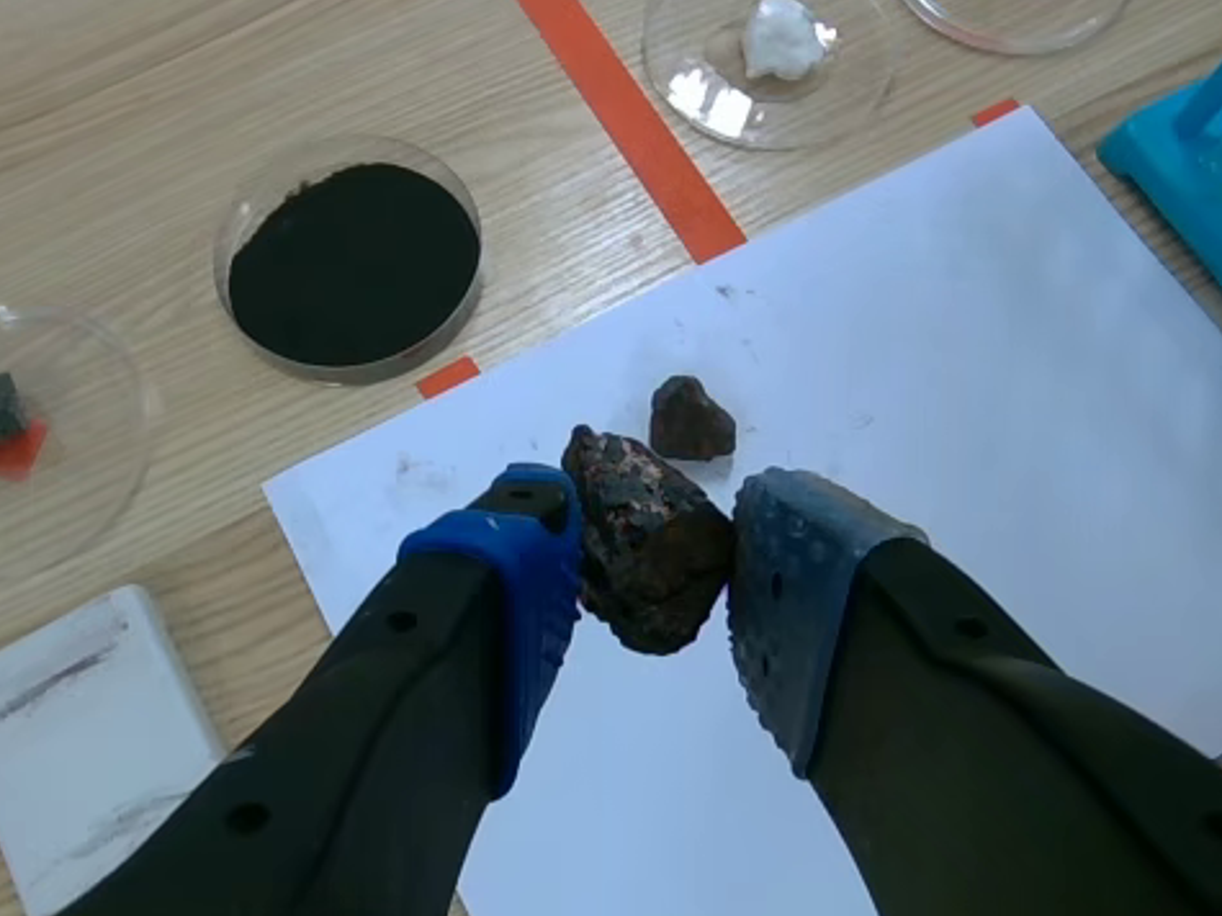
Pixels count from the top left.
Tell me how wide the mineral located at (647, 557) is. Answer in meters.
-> 0.020 meters
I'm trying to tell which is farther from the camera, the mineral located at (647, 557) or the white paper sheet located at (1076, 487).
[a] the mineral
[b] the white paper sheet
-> b
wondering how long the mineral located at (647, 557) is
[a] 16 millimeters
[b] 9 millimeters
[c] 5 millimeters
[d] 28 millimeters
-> d
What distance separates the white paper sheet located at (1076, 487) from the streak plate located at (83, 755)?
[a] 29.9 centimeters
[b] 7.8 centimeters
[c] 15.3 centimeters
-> a
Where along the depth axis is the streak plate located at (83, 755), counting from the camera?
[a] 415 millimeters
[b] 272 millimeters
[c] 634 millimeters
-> b
